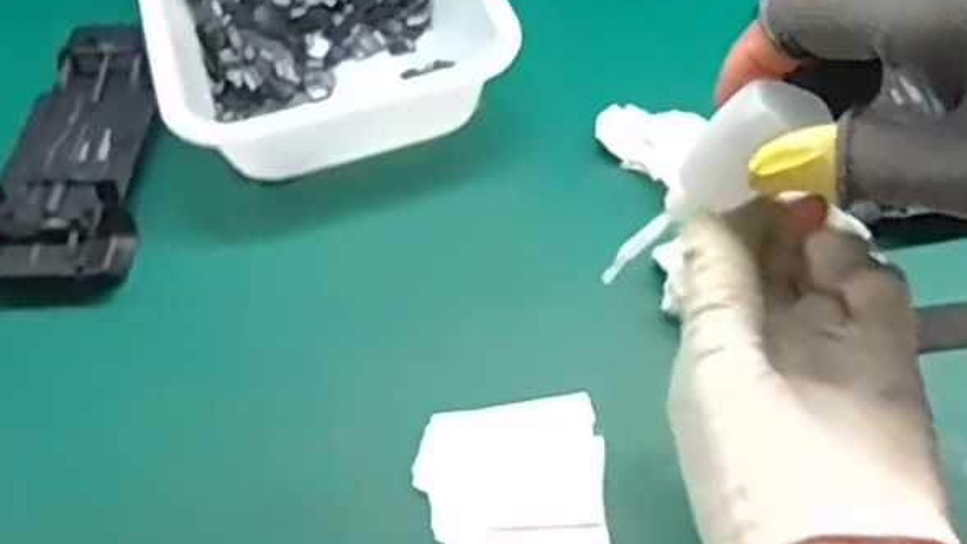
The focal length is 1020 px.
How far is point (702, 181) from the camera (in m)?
0.345
